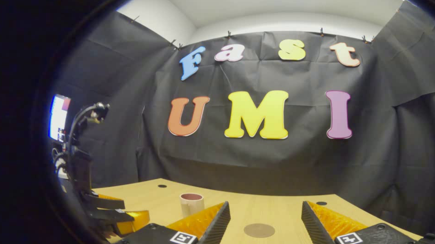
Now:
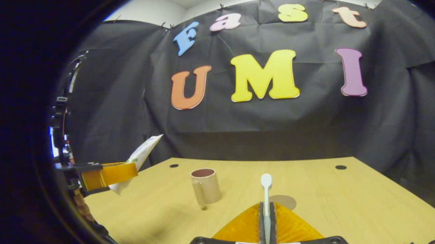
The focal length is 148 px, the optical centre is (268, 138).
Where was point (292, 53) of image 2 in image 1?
[286, 95]
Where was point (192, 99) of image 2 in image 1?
[188, 127]
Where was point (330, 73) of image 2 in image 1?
[318, 116]
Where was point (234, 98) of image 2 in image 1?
[227, 133]
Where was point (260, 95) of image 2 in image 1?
[251, 134]
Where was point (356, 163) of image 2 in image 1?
[337, 200]
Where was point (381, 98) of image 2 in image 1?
[366, 138]
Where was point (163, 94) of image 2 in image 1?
[161, 116]
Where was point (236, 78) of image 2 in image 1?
[231, 114]
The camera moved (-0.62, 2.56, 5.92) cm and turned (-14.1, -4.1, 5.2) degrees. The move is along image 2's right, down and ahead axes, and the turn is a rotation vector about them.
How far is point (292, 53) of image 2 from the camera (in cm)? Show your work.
Same point in image 1: (286, 95)
Lens distortion: too large to triangulate
Depth ≈ 66.7 cm
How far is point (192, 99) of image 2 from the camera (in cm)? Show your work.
Same point in image 1: (188, 127)
Lens distortion: too large to triangulate
Depth ≈ 79.4 cm
